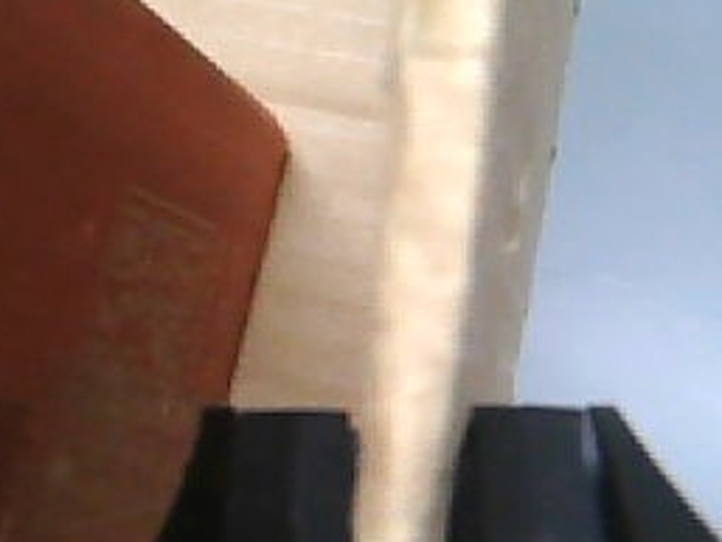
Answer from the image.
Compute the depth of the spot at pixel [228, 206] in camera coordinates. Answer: 25.6 cm.
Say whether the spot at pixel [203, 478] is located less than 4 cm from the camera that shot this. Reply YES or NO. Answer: NO
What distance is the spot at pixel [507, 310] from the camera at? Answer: The depth is 15.1 cm.
